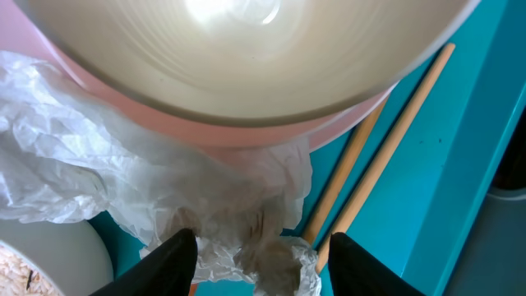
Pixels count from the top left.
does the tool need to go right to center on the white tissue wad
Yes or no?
no
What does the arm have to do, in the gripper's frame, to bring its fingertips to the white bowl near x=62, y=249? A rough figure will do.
0.09 m left, 0.02 m down and 0.01 m forward
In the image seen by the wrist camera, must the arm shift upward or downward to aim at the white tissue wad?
up
